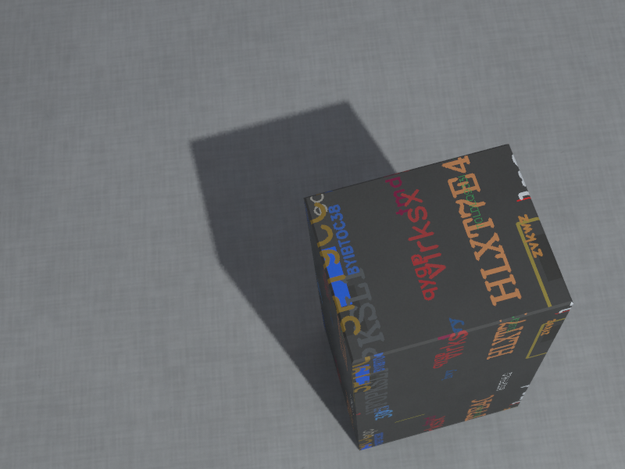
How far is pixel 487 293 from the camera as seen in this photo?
325mm

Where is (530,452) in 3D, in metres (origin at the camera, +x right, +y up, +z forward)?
(0.101, -0.101, 0.443)

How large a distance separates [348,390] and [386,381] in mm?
53

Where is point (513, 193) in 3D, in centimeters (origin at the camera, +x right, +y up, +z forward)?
(7.2, 1.5, 34.0)

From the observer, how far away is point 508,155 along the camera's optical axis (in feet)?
1.14

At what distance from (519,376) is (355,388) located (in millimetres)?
86

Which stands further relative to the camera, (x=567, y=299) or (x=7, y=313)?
(x=7, y=313)

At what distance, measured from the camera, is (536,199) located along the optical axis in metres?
0.50

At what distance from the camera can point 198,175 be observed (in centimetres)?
51.4

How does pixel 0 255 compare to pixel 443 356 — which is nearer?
pixel 443 356

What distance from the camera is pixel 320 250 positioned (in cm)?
33.6

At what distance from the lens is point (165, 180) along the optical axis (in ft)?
1.69

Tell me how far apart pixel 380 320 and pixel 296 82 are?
0.793 ft

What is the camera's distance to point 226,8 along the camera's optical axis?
55.8 cm

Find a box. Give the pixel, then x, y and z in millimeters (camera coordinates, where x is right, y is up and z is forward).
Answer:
(434, 293), at (42, -20, 326)

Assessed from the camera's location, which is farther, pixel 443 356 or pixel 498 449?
pixel 498 449

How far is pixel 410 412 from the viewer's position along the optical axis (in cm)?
40.4

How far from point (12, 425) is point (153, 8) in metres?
0.25
